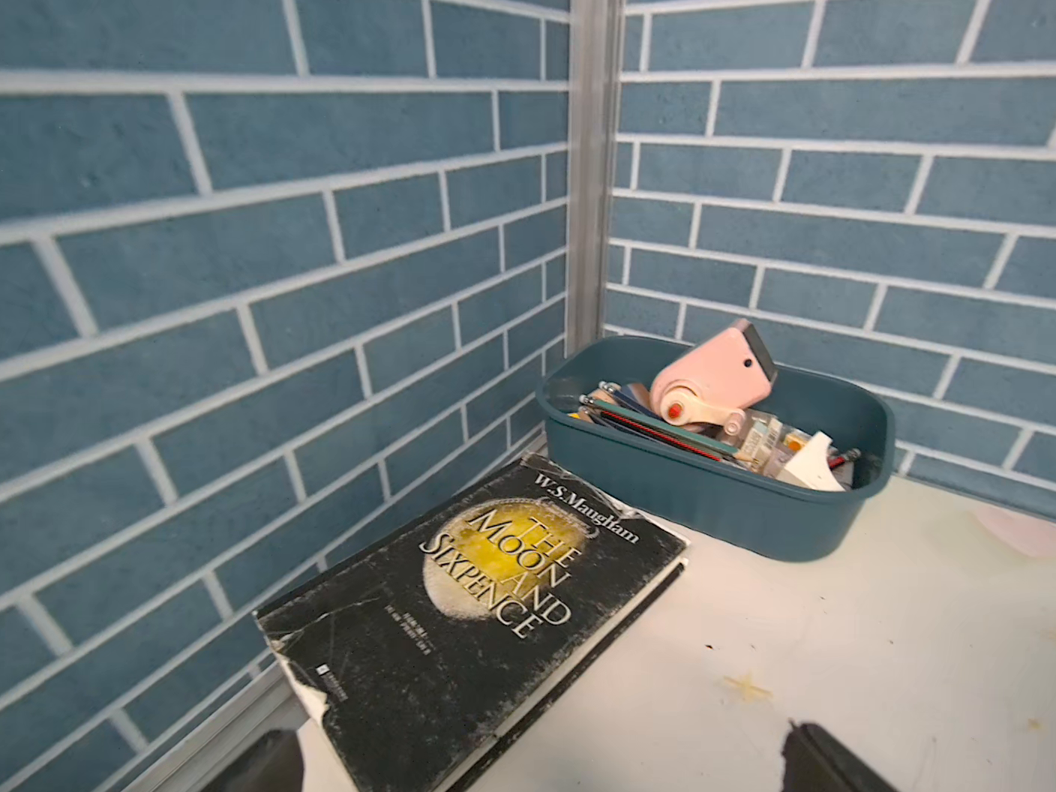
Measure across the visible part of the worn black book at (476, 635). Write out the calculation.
Real span ≈ 21.3 cm
Edge pixels: (324, 731), (654, 524)
Apparent span = √((654 - 324)² + (731 - 524)²) = 390 px
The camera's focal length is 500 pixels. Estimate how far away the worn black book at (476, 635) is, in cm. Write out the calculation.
Distance = focal length × real span / apparent span = 500 × 21.3 / 390 = 27.3 cm
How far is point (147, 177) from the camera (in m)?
0.204
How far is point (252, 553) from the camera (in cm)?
29.4
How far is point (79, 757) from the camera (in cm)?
24.6
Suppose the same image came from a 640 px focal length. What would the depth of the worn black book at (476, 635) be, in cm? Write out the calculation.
Distance = focal length × real span / apparent span = 640 × 21.3 / 390 = 35.0 cm
